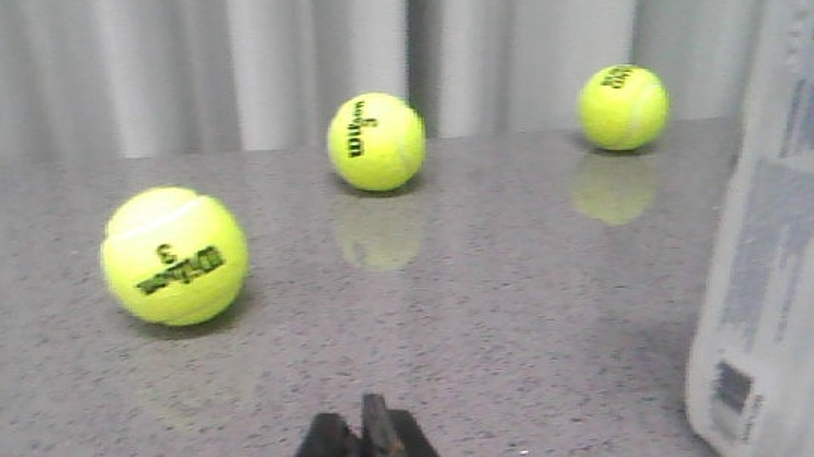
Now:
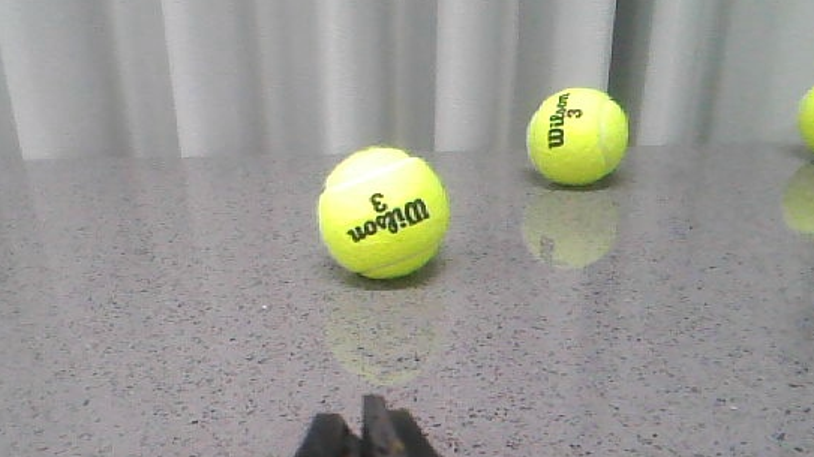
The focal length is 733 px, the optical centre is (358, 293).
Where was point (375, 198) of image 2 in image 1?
[162, 249]
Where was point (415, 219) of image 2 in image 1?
[209, 267]
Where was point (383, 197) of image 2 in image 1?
[170, 247]
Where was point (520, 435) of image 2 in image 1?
out of view
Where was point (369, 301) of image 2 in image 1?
[170, 355]
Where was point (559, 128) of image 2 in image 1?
[357, 137]
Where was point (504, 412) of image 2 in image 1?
out of view
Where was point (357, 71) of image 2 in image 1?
[149, 76]
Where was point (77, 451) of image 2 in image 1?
out of view
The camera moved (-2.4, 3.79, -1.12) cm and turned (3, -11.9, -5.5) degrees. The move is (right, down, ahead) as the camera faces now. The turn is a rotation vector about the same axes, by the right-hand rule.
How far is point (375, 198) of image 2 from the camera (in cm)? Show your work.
In image 1: (162, 249)
Lens distortion: small
Corrected for the turn = (162, 249) rotated by (-3, 11.9, 5.5) degrees = (322, 278)
Parallax in y = 278 − 198 = 80 px
Pixels from centre = 278 − 293 = -15 px
Depth = (focal length × move down − pixels from centre × move ahead) ÷ parallax = (733 × 3.79 − (-15) × (-1.12)) ÷ 80 = (2778.07 − 16.8) ÷ 80 = 2761.27 ÷ 80 = 34.5 cm
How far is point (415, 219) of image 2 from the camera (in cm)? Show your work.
In image 1: (209, 267)
Lens distortion: small
Corrected for the turn = (209, 267) rotated by (-3, 11.9, 5.5) degrees = (364, 299)
Parallax in y = 299 − 219 = 80 px
Pixels from centre = 299 − 293 = 6 px
Depth = (focal length × move down − pixels from centre × move ahead) ÷ parallax = (733 × 3.79 − 6 × (-1.12)) ÷ 80 = (2778.07 − (-6.72)) ÷ 80 = 2784.79 ÷ 80 = 34.8 cm
